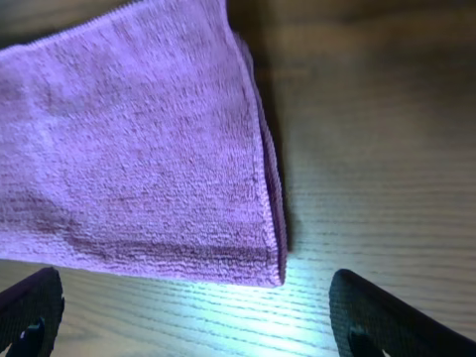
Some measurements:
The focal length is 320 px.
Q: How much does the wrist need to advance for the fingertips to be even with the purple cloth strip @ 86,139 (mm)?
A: 122 millimetres forward.
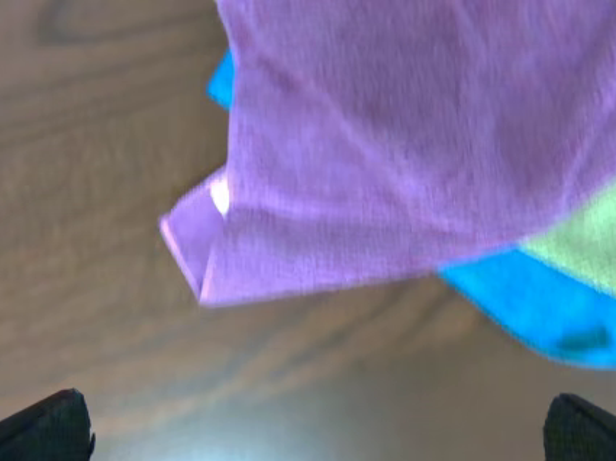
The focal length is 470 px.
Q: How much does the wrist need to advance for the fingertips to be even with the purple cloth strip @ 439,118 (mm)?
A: 195 millimetres forward.
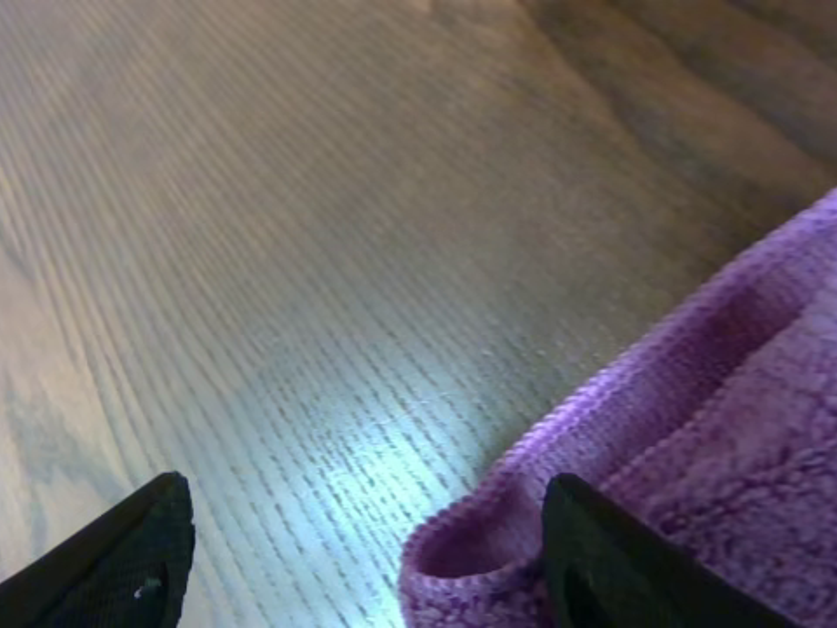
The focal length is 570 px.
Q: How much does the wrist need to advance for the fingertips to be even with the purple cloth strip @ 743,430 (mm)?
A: 12 millimetres forward.
